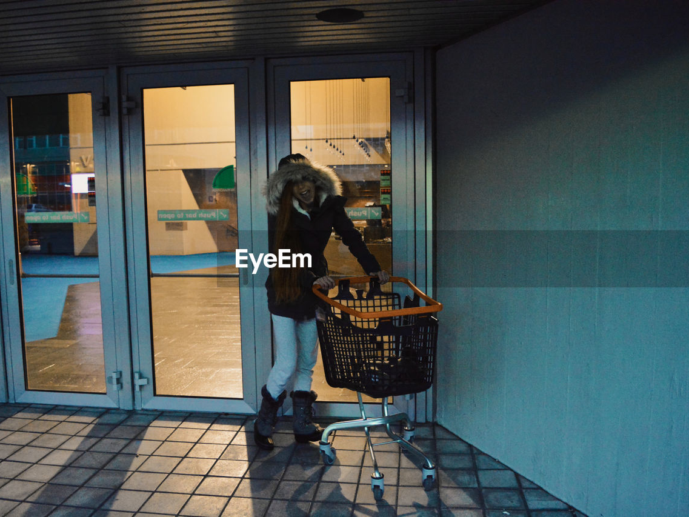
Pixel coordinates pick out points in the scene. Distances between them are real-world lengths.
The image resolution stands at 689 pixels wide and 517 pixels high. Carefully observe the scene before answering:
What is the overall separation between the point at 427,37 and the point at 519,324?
201cm

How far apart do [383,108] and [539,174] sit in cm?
142

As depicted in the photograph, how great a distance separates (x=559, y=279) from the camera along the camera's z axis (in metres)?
2.99

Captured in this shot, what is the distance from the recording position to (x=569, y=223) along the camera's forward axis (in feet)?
9.54

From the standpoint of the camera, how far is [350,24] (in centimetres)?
345

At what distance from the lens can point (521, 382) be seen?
3.29 m

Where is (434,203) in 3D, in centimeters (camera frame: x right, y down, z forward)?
(66, -40, 403)

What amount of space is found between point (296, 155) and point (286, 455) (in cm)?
197

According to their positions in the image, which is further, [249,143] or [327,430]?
[249,143]

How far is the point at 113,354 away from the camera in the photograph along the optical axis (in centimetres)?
445

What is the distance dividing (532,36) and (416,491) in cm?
267

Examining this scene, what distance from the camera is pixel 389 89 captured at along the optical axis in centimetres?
405

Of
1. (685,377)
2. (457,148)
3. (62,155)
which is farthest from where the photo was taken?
(62,155)

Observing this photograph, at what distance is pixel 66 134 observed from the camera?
14.5 feet

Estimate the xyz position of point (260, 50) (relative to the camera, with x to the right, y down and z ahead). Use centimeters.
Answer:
(-61, -151, 396)

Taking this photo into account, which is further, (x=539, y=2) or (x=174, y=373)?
(x=174, y=373)

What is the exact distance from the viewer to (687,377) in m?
2.40

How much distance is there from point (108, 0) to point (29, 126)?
2.01m

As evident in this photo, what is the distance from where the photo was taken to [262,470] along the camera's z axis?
340 centimetres

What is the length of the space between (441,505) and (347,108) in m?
2.76

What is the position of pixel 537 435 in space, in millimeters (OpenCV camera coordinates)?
(1112, 1019, 3182)

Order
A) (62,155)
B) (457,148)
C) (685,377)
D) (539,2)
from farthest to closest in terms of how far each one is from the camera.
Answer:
(62,155) > (457,148) > (539,2) > (685,377)

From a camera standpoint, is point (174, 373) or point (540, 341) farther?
point (174, 373)
